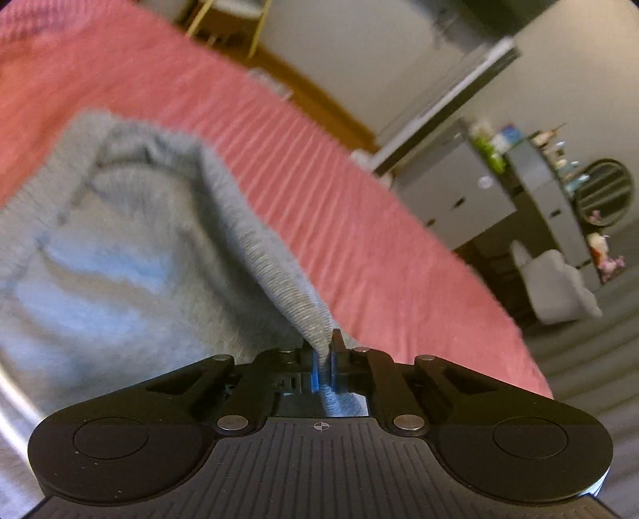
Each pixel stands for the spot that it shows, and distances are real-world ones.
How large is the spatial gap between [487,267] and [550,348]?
0.584 m

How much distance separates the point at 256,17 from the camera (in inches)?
45.90

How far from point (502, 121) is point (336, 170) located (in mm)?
1363

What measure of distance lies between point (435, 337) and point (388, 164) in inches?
49.94

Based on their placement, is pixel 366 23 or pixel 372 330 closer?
pixel 372 330

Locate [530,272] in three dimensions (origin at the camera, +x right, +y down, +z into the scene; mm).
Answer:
(952, 31, 1126)

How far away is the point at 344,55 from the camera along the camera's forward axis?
1.303 meters

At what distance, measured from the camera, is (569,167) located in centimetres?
107.1

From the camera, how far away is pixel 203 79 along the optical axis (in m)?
0.272

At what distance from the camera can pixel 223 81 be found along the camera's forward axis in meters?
0.292

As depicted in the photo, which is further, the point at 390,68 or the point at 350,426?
the point at 390,68

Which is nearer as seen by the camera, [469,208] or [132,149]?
[132,149]

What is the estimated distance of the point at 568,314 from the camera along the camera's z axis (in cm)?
102.2

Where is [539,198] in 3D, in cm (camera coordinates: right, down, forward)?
(96.2, -29.4, 104.5)

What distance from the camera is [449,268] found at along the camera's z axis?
1.364 ft

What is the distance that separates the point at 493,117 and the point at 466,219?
0.568m

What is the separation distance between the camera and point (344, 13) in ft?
3.762

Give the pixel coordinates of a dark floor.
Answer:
(591, 351)

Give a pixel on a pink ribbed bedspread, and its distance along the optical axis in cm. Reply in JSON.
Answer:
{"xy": [320, 168], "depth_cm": 32.3}
